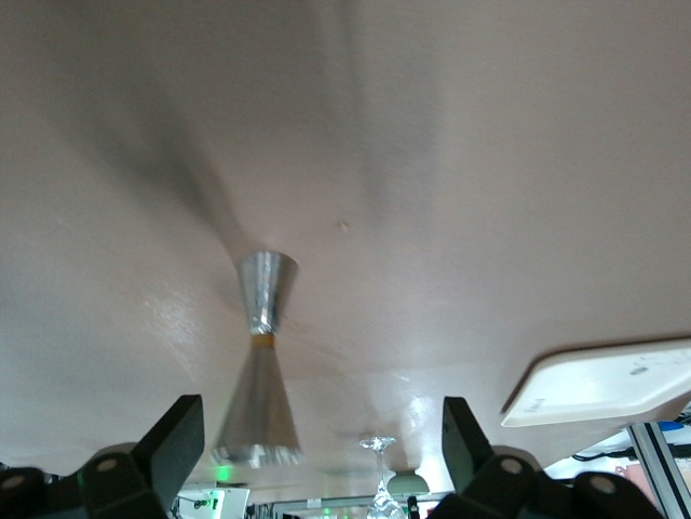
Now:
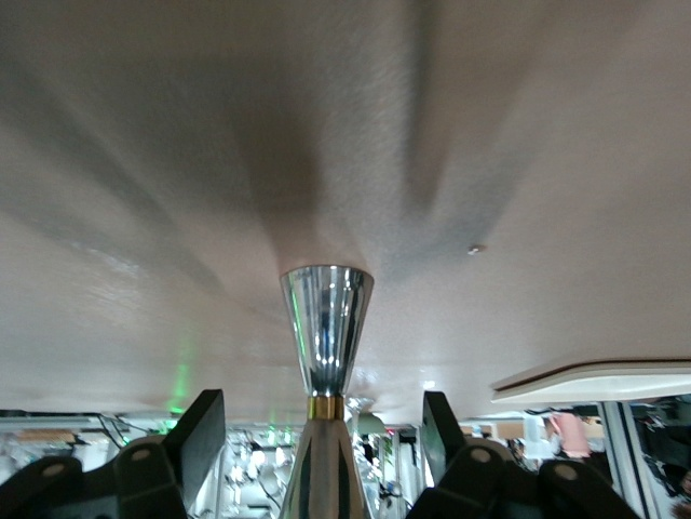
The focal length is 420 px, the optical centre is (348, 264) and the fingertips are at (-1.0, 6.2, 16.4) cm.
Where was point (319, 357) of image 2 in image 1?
[256, 312]
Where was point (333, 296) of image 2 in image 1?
[262, 269]
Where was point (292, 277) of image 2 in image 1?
[241, 264]
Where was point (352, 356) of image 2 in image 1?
[283, 311]
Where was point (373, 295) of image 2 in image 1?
[301, 277]
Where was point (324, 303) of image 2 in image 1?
[258, 275]
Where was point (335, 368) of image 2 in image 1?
[265, 316]
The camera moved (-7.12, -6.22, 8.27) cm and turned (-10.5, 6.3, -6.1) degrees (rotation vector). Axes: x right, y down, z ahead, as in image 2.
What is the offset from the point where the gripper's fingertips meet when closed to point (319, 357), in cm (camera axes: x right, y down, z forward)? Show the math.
Same point in image 1: (256, 312)
Lens distortion: small
With the camera's turn undone = (256, 312) rotated by (10.5, -6.3, 6.1) degrees = (206, 222)
Parallax in y = 222 - 357 = -135 px
Pixels from centre = 222 - 264 = -42 px
Depth = (focal length * move down - pixels from centre * move ahead) / parallax = (420 * (-6.22) - (-42) * 8.27) / (-135) = (-2612.4 - (-347.34)) / (-135) = -2265.06 / (-135) = 16.8 cm
Right of the camera = (x - centre x) * depth / focal length = (319 - 348) * 16.8 / 420 = -1.2 cm
Down from the camera = (y - centre y) * depth / focal length = (357 - 264) * 16.8 / 420 = 3.7 cm
Offset = (right, down, depth) - fingertips = (-1.2, 3.7, 16.8) - (-1.0, 6.2, 16.4) = (-0.2, -2.5, 0.4) cm
Between the fingers? no
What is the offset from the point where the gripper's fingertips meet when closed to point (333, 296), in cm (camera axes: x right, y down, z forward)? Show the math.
Same point in image 1: (262, 269)
Lens distortion: small
With the camera's turn undone = (262, 269) rotated by (10.5, -6.3, 6.1) degrees = (215, 178)
Parallax in x = 215 - 333 = -118 px
Pixels from centre = 215 - 348 = -133 px
Depth = (focal length * move right - pixels from centre * move ahead) / parallax = (420 * (-7.12) - (-133) * 8.27) / (-118) = (-2990.4 - (-1099.91)) / (-118) = -1890.49 / (-118) = 16.0 cm
Right of the camera = (x - centre x) * depth / focal length = (333 - 348) * 16.0 / 420 = -0.6 cm
Down from the camera = (y - centre y) * depth / focal length = (296 - 264) * 16.0 / 420 = 1.2 cm
Offset = (right, down, depth) - fingertips = (-0.6, 1.2, 16.0) - (-1.0, 6.2, 16.4) = (0.4, -5.0, -0.4) cm
Between the fingers? no
